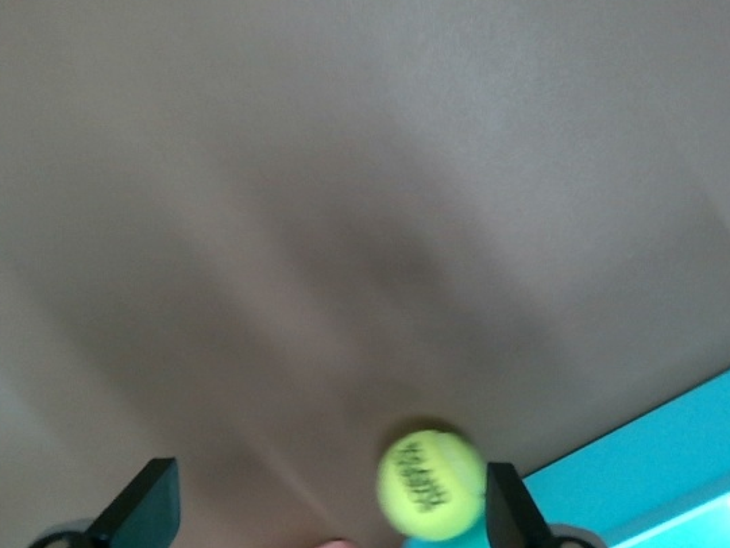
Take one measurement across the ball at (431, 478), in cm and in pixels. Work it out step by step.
Physical size: about 7.2 cm
Edge pixels: (431, 429), (431, 541)
Size in pixels = 541 - 429 = 112 px
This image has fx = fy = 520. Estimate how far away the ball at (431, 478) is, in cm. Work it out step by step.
Distance from the camera = focal length * physical size / size in pixels = 520 * 7.2 / 112 = 33.4 cm
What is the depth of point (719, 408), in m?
0.308
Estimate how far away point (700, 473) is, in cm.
27.3
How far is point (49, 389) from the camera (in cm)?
39.6
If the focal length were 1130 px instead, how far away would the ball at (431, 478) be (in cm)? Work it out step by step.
Distance from the camera = focal length * physical size / size in pixels = 1130 * 7.2 / 112 = 72.6 cm
